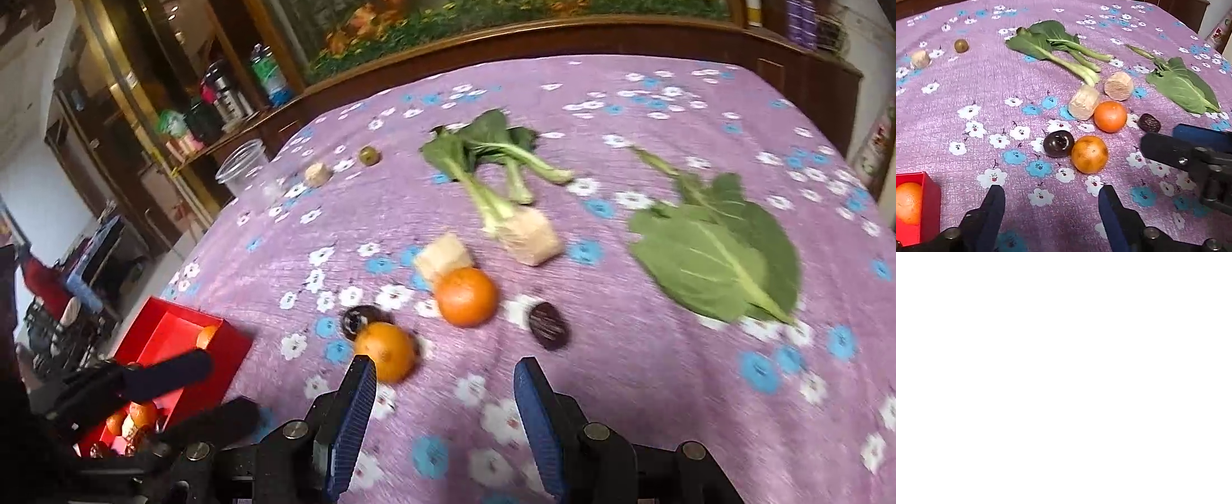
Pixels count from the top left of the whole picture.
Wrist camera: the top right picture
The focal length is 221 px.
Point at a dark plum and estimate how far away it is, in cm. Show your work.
Position in the image: (1058, 144)
Edges: (1042, 145), (1074, 143)
Span in pixels = √((1074 - 1042)² + (145 - 143)²) = 32 px
Actual span ≈ 2.8 cm
Depth = focal length · actual span / span in pixels = 221 · 2.8 / 32 = 19.3 cm
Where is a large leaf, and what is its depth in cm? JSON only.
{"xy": [1182, 86], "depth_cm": 27.2}
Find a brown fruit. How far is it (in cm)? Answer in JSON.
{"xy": [960, 45], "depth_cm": 32.2}
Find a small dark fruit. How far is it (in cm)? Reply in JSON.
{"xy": [1148, 122], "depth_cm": 22.6}
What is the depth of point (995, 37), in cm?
36.5
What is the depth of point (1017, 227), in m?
0.164
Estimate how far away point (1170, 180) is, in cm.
19.6
